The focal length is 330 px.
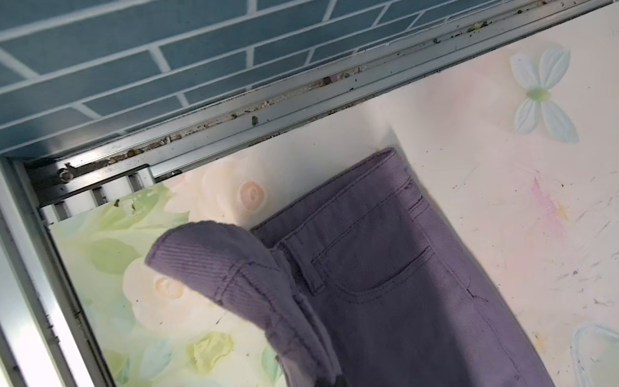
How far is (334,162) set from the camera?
0.310 meters

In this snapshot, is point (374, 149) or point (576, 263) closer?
point (374, 149)

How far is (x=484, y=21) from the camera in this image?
37.9 centimetres

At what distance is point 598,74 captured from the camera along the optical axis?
37.0 cm

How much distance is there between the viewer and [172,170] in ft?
0.996

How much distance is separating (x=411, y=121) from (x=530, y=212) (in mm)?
167

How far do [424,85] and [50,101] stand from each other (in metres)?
0.307

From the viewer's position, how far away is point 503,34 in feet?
1.214

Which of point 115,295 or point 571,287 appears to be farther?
point 571,287

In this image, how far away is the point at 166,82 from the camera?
0.256 meters

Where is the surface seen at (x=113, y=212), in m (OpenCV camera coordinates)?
(-0.157, 0.014, 0.279)

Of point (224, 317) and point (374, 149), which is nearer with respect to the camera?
point (224, 317)

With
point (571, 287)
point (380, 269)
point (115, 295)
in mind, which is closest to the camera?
point (115, 295)

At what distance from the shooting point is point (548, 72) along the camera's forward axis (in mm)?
357

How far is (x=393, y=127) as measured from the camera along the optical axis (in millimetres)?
322

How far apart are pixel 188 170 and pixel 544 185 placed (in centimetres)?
37.5

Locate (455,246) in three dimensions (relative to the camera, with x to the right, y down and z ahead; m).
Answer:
(0.149, 0.050, 0.325)

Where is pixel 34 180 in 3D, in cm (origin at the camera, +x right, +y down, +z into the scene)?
(-23.8, -1.2, 30.6)

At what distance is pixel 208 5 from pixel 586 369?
0.493 m

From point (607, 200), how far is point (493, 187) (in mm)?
157

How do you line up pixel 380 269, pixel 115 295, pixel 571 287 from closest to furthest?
pixel 115 295
pixel 380 269
pixel 571 287

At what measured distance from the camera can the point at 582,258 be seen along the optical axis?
1.161ft
